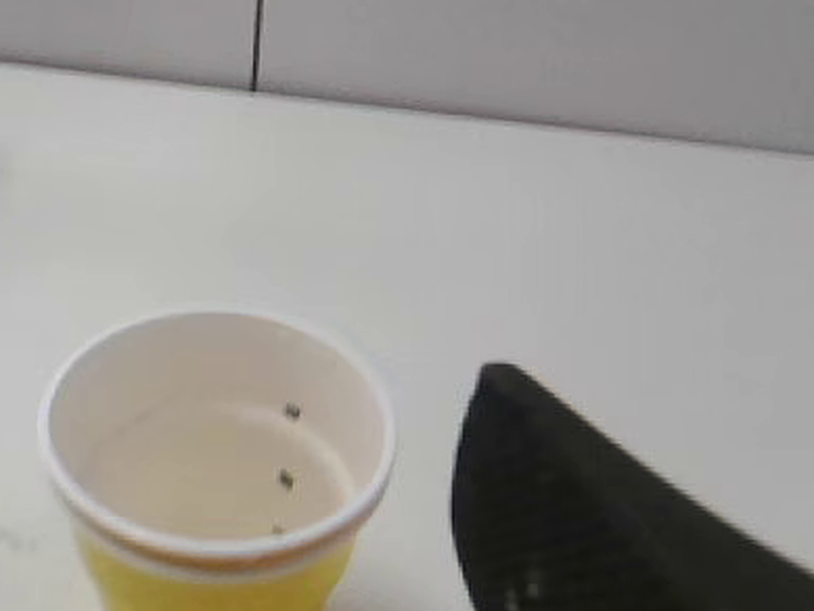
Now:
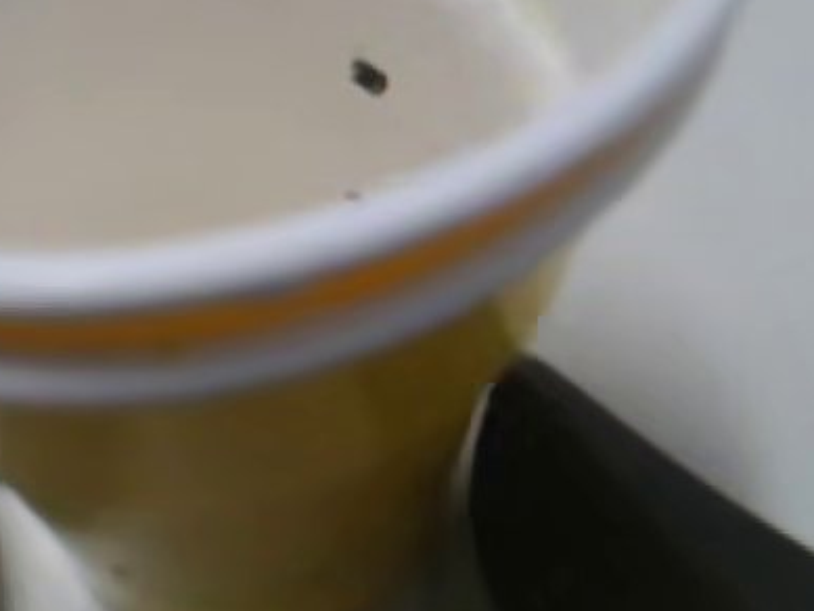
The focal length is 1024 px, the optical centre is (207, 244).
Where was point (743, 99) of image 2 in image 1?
hidden
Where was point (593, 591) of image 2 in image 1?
on the gripper
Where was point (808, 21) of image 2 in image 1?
hidden
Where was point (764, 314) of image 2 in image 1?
out of view
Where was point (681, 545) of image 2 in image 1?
on the gripper
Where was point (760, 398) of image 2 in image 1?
out of view
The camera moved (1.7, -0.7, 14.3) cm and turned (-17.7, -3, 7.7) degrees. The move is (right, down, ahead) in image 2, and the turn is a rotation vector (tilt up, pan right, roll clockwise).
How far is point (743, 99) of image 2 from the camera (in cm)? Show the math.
Same point in image 1: hidden, so can't triangulate
Depth ≈ 14.7 cm
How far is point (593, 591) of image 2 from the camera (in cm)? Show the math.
Same point in image 1: it moves with the camera, so can't triangulate
Depth ≈ 9.4 cm
